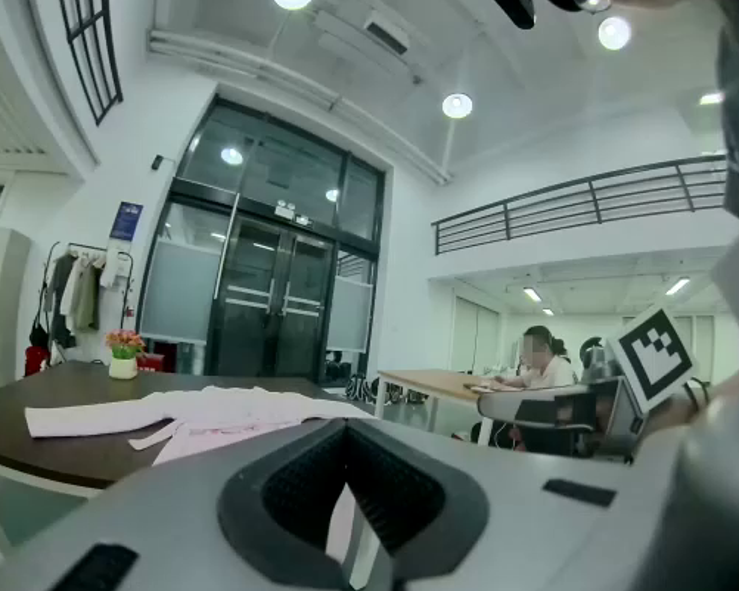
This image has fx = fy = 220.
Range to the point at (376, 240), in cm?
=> 429 centimeters
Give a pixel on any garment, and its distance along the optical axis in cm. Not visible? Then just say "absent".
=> (235, 408), 57 centimeters
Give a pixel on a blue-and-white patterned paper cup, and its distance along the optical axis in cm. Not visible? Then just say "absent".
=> absent
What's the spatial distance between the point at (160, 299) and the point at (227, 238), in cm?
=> 119 centimeters
